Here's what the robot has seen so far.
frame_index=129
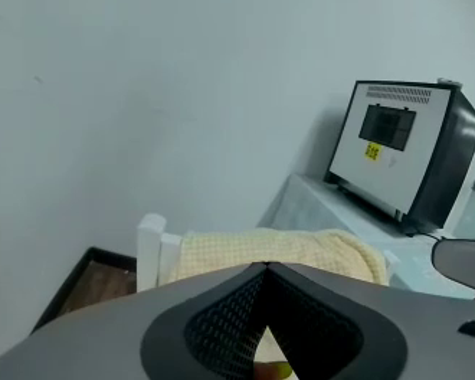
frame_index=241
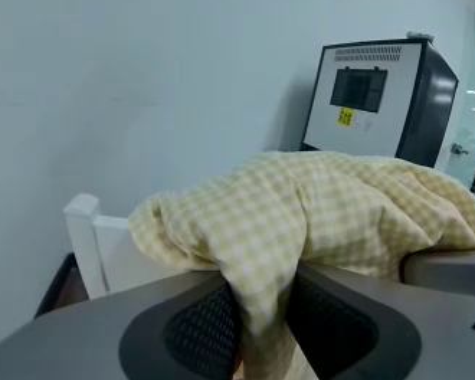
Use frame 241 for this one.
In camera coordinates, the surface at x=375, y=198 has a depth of 3.9 in.
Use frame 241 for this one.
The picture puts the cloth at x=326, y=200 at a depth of 3.9 in.
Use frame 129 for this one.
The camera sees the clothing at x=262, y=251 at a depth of 9.5 in.
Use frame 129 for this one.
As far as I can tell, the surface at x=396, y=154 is 22.7 in from the camera.
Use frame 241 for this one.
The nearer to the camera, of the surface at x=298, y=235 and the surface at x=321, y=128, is the surface at x=298, y=235.
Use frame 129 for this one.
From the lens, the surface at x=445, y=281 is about 15.0 in away.
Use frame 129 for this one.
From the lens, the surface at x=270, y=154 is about 38.7 in away.
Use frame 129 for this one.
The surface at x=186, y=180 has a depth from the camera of 39.3 in.
